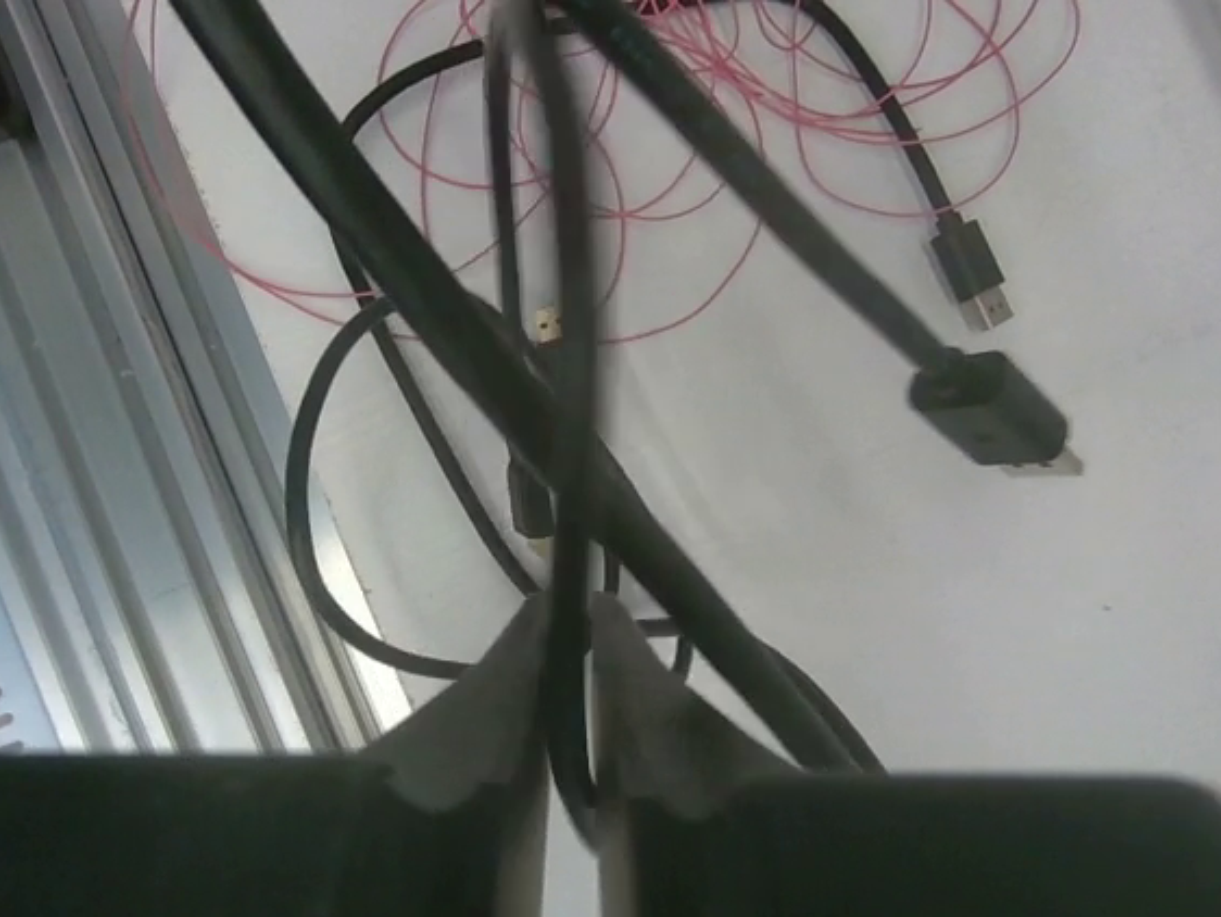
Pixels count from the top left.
Input: the black USB plug @ (x=965, y=255) how wide
Roughly is fine.
Output: 2 cm
Input: What's the span of the black USB plug @ (x=965, y=255) along its longest direction?
A) 16 cm
B) 9 cm
C) 5 cm
D) 31 cm
Output: C
